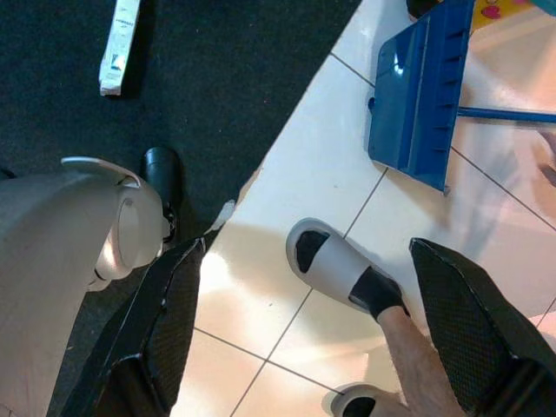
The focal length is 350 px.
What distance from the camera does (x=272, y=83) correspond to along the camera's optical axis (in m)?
0.645

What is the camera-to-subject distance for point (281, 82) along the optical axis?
64.7 cm

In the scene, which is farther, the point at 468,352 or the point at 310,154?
the point at 310,154

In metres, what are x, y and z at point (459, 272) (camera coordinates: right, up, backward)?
(0.045, -0.016, -0.087)

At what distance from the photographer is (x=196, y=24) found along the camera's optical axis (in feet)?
1.991

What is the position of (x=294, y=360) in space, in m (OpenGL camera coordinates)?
(0.039, -0.333, -0.766)

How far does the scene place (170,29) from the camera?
0.602 meters

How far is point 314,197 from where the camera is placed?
0.706 metres

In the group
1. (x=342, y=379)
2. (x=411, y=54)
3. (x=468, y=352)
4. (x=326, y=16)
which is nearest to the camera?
(x=468, y=352)

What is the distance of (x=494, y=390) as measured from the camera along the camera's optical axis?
0.072 m

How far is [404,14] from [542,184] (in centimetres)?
51.0

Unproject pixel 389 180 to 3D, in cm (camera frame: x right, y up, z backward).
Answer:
(23.3, 5.4, -73.0)

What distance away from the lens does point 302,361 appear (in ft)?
2.528

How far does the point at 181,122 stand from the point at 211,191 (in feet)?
0.448

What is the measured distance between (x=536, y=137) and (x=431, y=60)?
48.2 centimetres

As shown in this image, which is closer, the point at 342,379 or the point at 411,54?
the point at 411,54

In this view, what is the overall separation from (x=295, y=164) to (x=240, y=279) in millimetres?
253

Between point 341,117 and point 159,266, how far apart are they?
648 millimetres

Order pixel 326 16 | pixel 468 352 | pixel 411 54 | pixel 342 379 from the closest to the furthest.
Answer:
pixel 468 352
pixel 411 54
pixel 326 16
pixel 342 379

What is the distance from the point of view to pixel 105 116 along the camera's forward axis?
608mm

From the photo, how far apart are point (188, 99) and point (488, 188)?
2.181 ft

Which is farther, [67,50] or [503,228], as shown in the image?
[503,228]

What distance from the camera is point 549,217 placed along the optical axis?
0.842 meters
